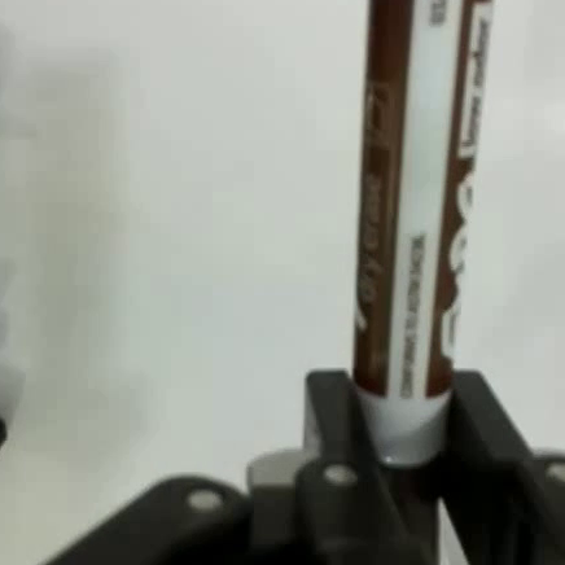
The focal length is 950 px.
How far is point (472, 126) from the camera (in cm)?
12.9
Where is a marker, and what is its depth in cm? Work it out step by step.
Position in the image: (425, 184)
Edges: (362, 159), (474, 165)
Size in the image = √((474 − 362)² + (165 − 159)²) = 112 px
True size ≈ 1.5 cm
Depth = focal length × true size ÷ size in the image = 950 × 1.5 ÷ 112 = 12.7 cm
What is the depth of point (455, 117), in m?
0.127
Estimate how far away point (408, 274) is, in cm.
13.7
